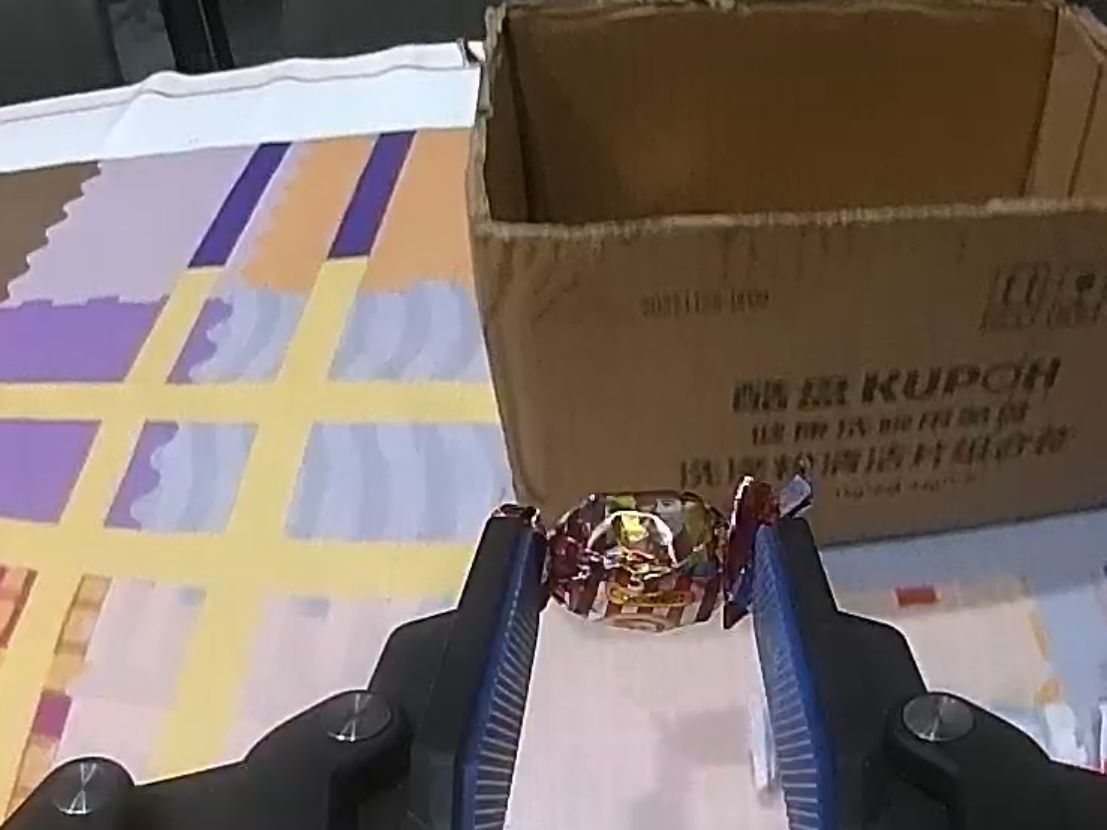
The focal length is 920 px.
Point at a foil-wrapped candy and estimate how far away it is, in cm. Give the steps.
Position in the image: (649, 570)
Edges: (672, 492), (685, 622)
Size in pixels = √((685 - 672)² + (622 - 492)²) = 131 px
Physical size ≈ 1.8 cm
Distance from the camera = focal length · physical size / size in pixels = 920 · 1.8 / 131 = 12.6 cm
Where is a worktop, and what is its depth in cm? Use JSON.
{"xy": [297, 644], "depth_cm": 29.4}
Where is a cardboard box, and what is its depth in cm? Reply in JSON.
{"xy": [866, 330], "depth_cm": 24.4}
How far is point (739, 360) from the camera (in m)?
0.248
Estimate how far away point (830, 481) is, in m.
0.290
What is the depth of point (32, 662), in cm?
28.0
